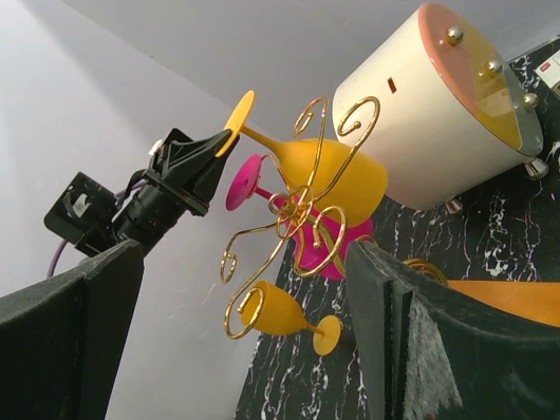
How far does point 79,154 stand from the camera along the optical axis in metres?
0.879

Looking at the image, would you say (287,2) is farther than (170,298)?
No

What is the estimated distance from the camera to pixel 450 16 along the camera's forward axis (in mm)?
540

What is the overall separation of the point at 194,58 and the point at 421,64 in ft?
2.143

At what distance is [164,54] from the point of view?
99.7 centimetres

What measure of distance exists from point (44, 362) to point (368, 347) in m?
0.083

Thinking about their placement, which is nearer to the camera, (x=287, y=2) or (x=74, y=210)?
(x=74, y=210)

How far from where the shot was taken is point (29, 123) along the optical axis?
836 millimetres

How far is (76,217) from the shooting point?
17.46 inches

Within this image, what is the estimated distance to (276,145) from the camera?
426 millimetres

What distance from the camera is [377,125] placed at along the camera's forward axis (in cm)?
52.9

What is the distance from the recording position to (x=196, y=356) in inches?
36.62

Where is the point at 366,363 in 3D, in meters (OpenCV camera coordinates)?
(0.025, 0.045, 0.123)

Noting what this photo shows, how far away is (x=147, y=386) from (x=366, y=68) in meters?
0.752

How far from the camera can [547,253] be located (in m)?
0.509

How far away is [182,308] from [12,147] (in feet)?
1.607

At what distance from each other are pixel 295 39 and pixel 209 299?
60.7cm

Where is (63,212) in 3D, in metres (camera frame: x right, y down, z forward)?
(-0.235, 0.003, 0.442)

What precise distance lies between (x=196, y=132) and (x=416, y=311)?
1.002m

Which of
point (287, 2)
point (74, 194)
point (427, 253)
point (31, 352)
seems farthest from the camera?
point (287, 2)

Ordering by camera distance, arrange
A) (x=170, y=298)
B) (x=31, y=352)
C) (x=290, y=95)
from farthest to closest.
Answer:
(x=290, y=95), (x=170, y=298), (x=31, y=352)

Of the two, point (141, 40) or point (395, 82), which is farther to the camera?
point (141, 40)

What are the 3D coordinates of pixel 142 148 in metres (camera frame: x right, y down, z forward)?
(-0.322, -0.144, 0.954)
